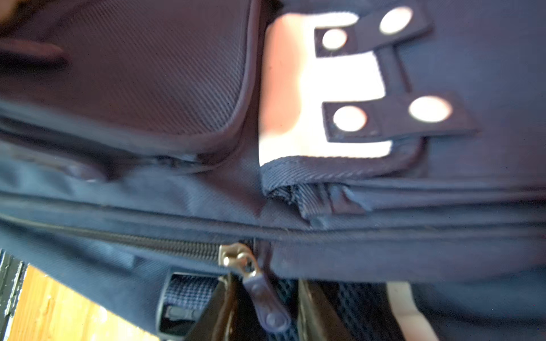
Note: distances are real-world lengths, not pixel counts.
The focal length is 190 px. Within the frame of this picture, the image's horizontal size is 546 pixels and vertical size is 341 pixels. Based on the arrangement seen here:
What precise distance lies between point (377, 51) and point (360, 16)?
27 mm

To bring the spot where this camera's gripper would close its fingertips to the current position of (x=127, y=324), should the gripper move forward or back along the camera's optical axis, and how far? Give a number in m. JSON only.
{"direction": "forward", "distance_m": 0.079}

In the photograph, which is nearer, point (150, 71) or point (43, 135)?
point (43, 135)

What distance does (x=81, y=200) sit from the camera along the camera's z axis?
76 millimetres

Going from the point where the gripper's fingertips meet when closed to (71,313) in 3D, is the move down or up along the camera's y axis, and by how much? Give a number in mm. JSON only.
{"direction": "down", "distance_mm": 95}

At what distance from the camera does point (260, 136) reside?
8.7 cm

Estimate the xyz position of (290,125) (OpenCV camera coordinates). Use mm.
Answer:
(11, -16, 86)

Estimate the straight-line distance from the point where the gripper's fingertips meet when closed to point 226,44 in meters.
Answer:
0.11

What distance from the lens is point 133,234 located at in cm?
7.8

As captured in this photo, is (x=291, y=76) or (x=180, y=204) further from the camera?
(x=291, y=76)

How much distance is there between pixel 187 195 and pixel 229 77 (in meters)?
0.05

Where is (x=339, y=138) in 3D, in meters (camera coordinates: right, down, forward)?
(0.030, -0.010, 0.079)

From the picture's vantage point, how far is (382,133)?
76 mm

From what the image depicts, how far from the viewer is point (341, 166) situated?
74 mm

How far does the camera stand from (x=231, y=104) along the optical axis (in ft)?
0.27

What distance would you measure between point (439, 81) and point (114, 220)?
148mm

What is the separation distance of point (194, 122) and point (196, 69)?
0.03 m

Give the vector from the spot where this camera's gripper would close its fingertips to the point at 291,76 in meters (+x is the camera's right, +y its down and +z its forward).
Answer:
(0.014, -0.092, 0.003)

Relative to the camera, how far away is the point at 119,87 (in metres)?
0.08

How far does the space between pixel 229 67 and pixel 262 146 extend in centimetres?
4.0

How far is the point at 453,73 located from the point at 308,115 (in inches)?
2.54

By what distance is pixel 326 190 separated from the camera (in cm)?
7.5

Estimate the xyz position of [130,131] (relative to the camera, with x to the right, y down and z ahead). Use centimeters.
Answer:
(-4.6, -1.0, 6.4)

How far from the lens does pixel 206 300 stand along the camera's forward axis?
7.9 cm
